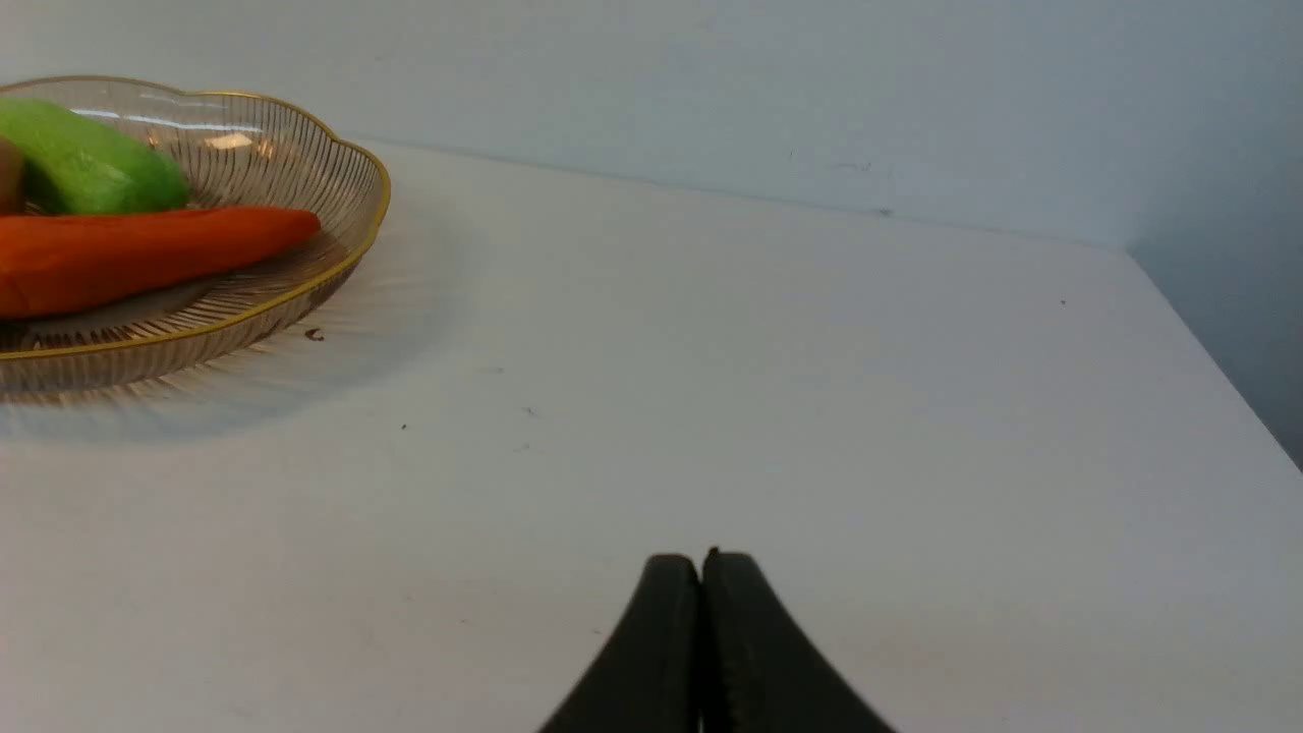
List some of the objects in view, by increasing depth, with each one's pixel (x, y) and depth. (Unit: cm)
1. orange carrot: [49, 265], 35.5 cm
2. brown potato: [11, 161], 39.1 cm
3. green vegetable: [76, 164], 40.8 cm
4. clear glass bowl: [232, 148], 48.3 cm

